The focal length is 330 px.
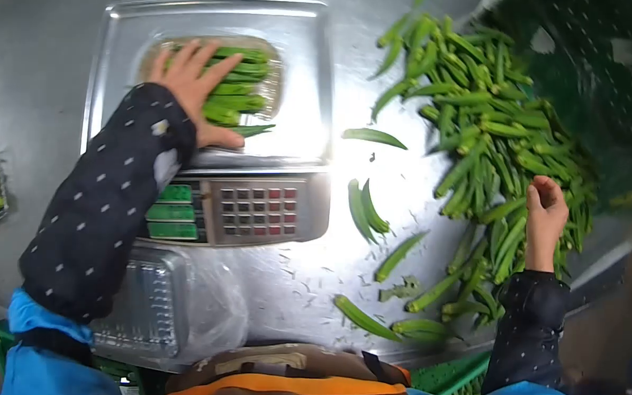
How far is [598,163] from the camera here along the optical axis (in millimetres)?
648

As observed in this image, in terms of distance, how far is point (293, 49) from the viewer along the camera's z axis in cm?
40.2

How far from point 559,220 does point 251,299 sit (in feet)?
1.568

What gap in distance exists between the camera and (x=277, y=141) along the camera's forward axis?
0.395 metres

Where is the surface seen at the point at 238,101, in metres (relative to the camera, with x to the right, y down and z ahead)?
(-0.092, -0.110, 0.362)

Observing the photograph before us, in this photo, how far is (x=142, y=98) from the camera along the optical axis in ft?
0.868

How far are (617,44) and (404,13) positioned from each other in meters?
0.622

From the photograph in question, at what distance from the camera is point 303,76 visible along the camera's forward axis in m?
0.400

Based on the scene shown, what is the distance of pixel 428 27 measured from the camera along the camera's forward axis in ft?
1.791

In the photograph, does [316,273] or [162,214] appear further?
[316,273]

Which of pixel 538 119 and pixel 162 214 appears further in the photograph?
pixel 538 119

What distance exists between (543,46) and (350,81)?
0.573 m

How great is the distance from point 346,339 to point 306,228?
21.7 centimetres

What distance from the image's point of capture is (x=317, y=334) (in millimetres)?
513

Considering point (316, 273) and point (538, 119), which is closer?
point (316, 273)

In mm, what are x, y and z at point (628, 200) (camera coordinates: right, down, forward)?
(828, 54, 570)

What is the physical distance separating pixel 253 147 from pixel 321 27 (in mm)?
189

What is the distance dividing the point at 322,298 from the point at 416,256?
17.7 cm

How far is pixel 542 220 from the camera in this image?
367 mm

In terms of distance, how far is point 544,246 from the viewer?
355mm

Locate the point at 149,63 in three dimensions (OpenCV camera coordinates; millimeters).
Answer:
(-214, -158, 345)
